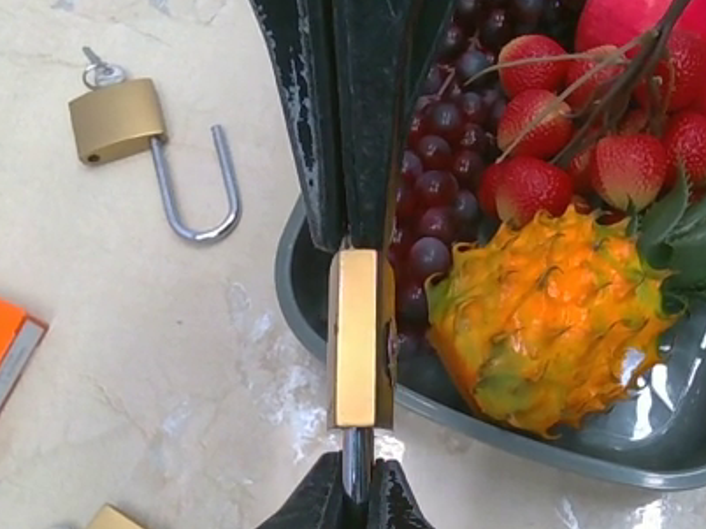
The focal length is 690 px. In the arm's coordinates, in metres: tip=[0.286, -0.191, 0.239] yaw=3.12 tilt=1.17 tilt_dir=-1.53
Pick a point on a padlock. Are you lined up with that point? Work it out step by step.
Padlock: at (116, 118)
Spot straight below the gripper: (361, 475)
Offset right in the image ≈ -0.198 m
Offset up in the image ≈ 0.263 m
Image right, in the arm's axes = (cos(yaw), sin(yaw)) = (cos(3.12), sin(3.12)) = (-1.000, 0.022)
Image up, in the arm's axes = (-sin(yaw), cos(yaw)) = (-0.022, -1.000)
Move = offset right × image right + offset up × image up = -0.198 × (-1.000, 0.022) + 0.263 × (-0.022, -1.000) = (0.192, -0.267) m
Target = tip + move = (0.286, -0.191) + (0.192, -0.267) = (0.478, -0.458) m
Length of the move = √(0.192² + (-0.267)²) = 0.329 m
Lined up (within 0.02 m)? 0.329 ≥ 0.02, so no
